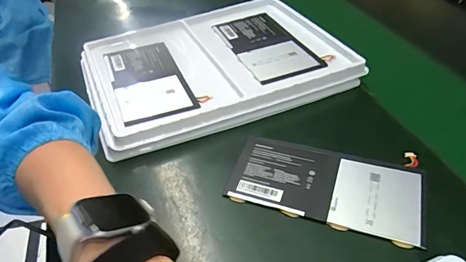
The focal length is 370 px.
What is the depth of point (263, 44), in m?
0.51
